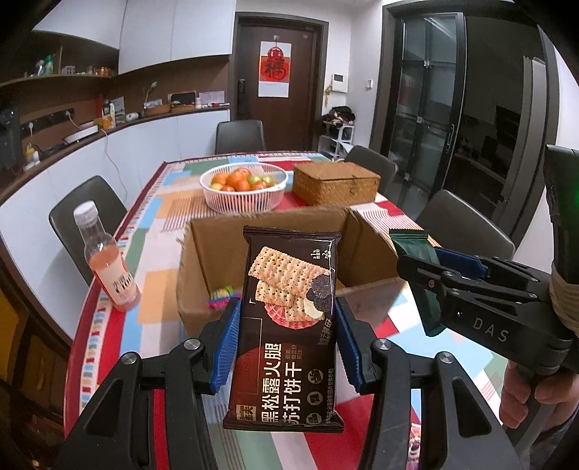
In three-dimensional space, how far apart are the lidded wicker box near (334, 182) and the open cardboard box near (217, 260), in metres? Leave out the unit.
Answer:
0.411
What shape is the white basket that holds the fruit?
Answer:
The white fruit basket is round, like a bowl.
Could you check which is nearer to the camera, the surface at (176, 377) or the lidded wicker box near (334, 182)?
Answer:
surface at (176, 377)
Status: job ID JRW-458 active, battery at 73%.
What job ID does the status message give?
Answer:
JRW-458
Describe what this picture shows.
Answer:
A black robotic gripper holds a dark brown cracker packet in front of an open cardboard box on a dining table, with a fruit basket and a wicker box behind it.
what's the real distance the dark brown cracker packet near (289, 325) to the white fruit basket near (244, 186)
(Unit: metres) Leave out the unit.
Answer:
0.502
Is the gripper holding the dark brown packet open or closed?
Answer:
Closed on the packet
